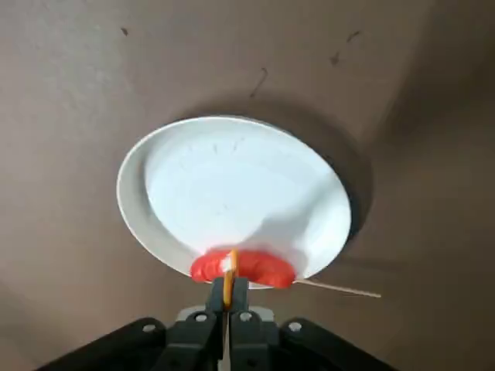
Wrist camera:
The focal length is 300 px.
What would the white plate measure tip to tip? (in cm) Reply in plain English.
18.0 cm or so.

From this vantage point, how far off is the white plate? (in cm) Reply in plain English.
It's roughly 23.3 cm from the lens.

